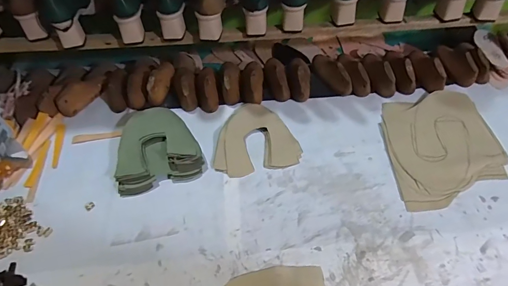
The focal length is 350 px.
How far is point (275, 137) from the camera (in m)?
0.73
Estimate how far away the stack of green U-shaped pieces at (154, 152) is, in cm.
72.3
